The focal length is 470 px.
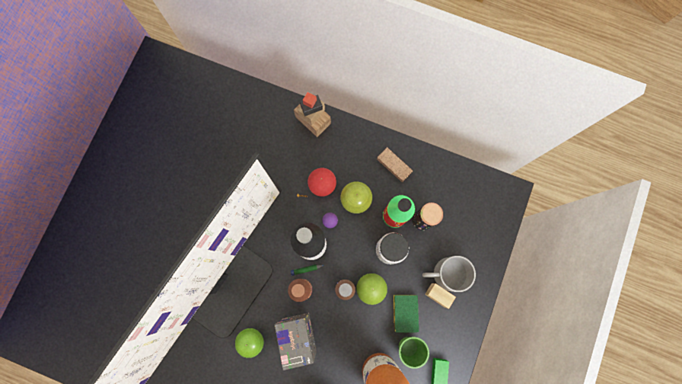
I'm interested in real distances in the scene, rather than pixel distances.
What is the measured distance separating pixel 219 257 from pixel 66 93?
55.8cm

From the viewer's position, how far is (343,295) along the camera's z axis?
42.41 inches

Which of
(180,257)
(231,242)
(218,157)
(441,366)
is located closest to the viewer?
(180,257)

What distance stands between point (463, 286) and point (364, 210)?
312mm

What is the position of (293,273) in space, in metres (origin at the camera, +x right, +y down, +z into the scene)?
(-0.121, 0.208, 1.196)

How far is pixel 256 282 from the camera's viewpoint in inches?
47.04

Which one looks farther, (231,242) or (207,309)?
(207,309)

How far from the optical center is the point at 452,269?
1.211 meters

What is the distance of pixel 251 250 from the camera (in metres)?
1.219

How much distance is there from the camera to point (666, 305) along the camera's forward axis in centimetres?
204.8

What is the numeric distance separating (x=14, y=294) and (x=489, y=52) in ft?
4.175

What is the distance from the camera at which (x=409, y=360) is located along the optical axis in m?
1.139

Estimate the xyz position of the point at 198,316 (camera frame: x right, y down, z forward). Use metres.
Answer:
(-0.357, 0.311, 1.178)

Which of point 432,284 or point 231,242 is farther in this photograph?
point 432,284

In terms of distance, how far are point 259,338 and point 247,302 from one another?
0.100 meters

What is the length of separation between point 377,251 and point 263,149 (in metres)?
0.411

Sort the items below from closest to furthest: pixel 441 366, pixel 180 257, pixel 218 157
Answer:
pixel 180 257 → pixel 441 366 → pixel 218 157

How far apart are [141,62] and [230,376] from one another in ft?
2.876

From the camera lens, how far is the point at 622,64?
2.250m

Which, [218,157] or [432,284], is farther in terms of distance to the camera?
[218,157]

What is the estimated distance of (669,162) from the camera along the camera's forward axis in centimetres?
216.4

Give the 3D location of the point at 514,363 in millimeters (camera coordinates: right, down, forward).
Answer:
(473, 466, 1285)

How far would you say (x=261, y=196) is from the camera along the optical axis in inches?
38.59
